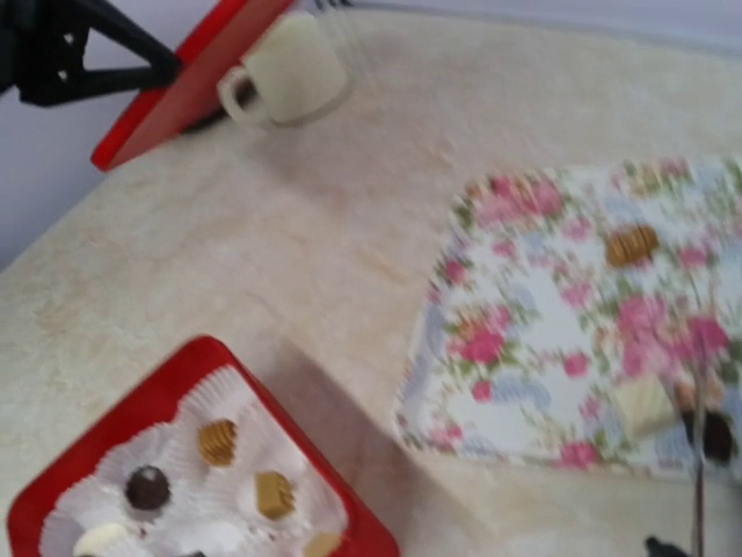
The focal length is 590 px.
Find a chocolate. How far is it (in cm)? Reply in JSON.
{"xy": [147, 486], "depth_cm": 34.4}
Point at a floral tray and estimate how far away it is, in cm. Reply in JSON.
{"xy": [531, 327], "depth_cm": 33.8}
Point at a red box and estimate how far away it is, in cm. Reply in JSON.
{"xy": [151, 405], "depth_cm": 36.7}
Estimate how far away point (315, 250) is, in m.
0.47
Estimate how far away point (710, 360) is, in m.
0.28
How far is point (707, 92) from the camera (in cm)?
41.4
